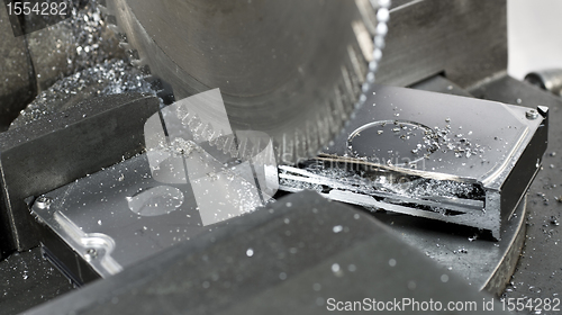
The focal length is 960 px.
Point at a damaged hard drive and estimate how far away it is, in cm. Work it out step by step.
Location: (429, 156)
Endpoints: (281, 168), (544, 150)
Span in pixels = sqrt((544 - 281)^2 + (168 - 150)^2) = 264 px
Physical span ≈ 10.5 cm
Distance = focal length * physical span / span in pixels = 960 * 10.5 / 264 = 38.2 cm
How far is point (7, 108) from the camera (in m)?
0.485
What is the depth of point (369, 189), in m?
0.380
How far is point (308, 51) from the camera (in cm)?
29.6
